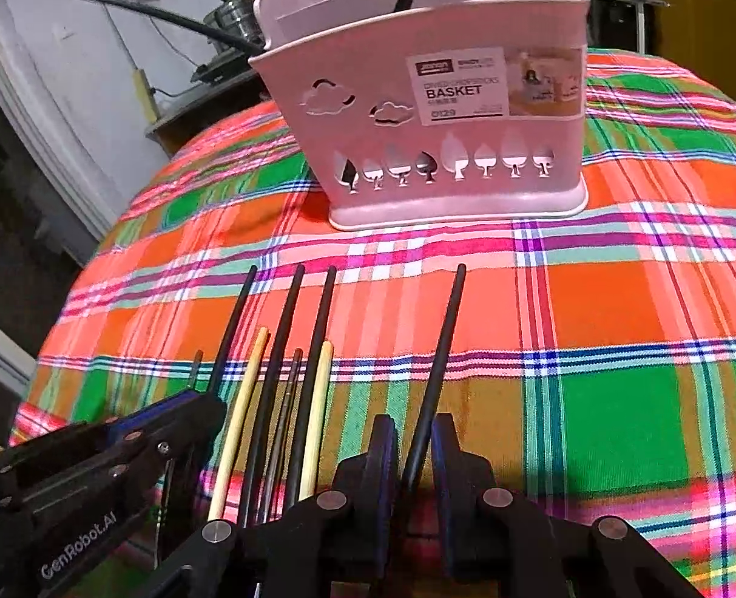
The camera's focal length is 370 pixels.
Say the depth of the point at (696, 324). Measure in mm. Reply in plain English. That's 104 mm.
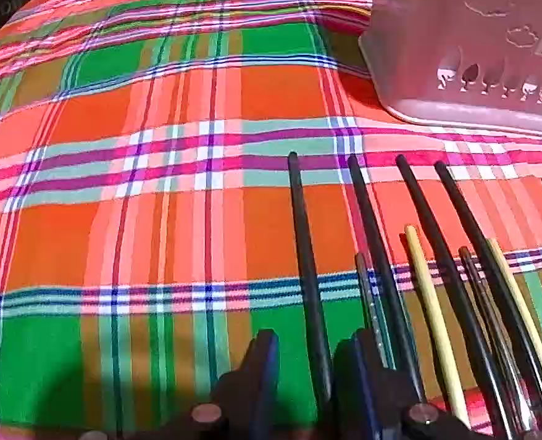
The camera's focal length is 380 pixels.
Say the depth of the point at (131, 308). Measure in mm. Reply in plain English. That's 130 mm.
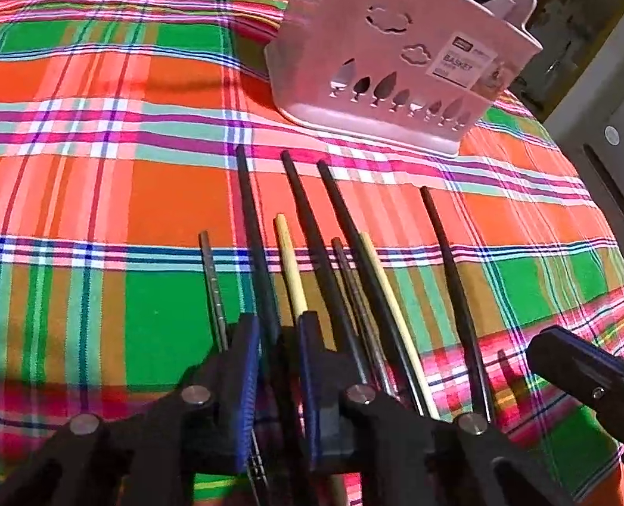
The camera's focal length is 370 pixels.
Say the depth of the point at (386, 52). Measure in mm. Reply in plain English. That's 172 mm.
